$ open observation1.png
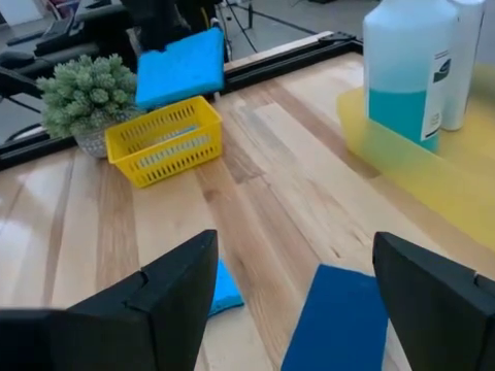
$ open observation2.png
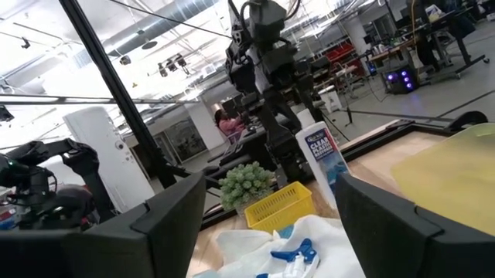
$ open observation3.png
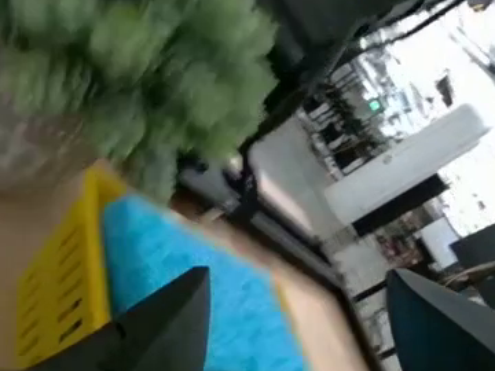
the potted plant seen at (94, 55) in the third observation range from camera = 13 cm
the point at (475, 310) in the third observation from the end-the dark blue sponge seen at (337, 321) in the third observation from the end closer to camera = the point at (475, 310) in the third observation from the end
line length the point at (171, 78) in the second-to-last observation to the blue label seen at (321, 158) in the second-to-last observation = 487 cm
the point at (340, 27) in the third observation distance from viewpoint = 29 cm
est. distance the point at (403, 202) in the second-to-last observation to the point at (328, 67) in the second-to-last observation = 45 cm
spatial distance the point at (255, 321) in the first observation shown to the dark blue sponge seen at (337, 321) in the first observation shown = 7 cm
